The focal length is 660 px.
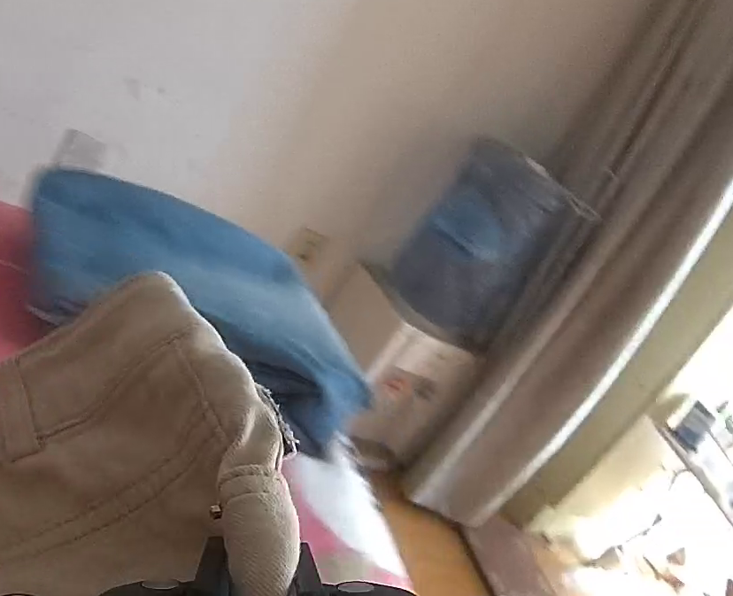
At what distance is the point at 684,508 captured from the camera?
5.591 feet

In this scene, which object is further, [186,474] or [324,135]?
[324,135]

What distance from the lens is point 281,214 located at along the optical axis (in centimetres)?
137.0

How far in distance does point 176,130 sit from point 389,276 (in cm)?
54.1

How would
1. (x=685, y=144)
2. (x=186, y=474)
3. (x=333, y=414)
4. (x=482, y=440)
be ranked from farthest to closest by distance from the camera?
(x=482, y=440)
(x=685, y=144)
(x=333, y=414)
(x=186, y=474)

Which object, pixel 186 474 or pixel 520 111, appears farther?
pixel 520 111

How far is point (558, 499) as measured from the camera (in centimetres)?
163.2

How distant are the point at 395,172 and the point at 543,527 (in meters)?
0.970

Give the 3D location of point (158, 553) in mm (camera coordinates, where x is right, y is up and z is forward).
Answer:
(-44, -55, 130)

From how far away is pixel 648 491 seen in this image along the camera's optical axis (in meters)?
1.720

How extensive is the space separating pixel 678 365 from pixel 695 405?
12.9 centimetres

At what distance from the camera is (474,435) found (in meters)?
1.382

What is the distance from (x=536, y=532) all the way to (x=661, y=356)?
0.539m

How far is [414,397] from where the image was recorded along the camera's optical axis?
1.419m

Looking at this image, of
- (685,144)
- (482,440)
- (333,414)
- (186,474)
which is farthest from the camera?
(482,440)

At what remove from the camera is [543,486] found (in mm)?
1660

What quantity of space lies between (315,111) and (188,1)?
0.332 metres

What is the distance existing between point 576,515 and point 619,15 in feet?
4.176

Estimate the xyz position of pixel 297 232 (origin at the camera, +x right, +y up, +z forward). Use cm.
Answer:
(-14.3, 14.0, 140.6)

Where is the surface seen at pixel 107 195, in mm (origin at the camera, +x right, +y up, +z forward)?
(-175, 75, 430)

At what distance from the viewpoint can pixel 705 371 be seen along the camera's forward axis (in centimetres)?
151.2

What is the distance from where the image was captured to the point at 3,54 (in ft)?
3.246

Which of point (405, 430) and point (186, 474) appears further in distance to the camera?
point (405, 430)
